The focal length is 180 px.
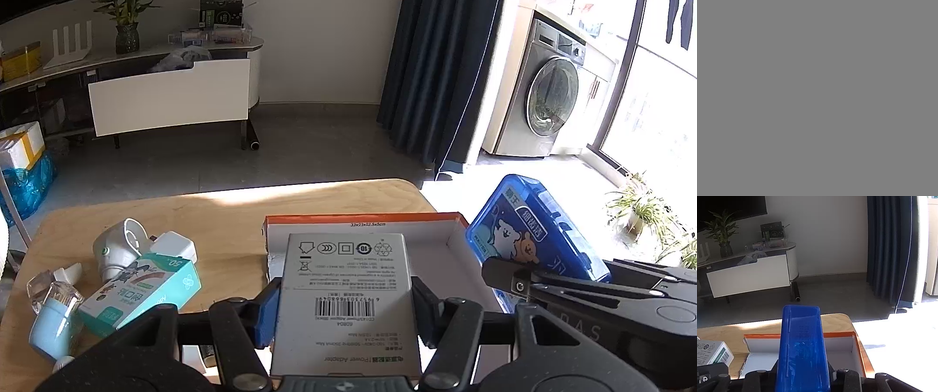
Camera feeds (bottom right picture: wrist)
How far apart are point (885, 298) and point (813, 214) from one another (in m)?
0.903

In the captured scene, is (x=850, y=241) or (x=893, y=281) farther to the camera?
(x=850, y=241)

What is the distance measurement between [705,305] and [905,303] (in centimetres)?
168.0

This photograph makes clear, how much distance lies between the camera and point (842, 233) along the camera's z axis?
58.61 inches

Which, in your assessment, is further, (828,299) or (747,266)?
(828,299)

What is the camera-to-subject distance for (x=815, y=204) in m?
1.359

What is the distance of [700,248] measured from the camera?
1.307 metres

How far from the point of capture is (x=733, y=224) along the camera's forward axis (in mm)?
1223

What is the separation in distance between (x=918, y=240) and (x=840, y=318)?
90.3cm

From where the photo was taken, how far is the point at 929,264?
134.2 cm

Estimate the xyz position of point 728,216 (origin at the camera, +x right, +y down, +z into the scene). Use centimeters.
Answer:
(-66.5, -64.0, 114.9)

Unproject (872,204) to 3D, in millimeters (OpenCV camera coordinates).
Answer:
(454, -741, 1249)

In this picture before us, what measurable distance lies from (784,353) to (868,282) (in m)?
1.578

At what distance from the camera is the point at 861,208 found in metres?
1.400

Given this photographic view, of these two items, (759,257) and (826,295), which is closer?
(759,257)

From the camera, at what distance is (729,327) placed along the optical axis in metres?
0.430

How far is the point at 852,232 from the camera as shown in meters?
1.490

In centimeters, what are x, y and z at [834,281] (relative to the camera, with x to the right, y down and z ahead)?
(16.1, -11.8, 165.1)

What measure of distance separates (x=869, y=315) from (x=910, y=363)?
1.514ft

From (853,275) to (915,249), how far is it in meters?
0.728

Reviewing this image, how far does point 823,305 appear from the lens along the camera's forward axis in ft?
4.225
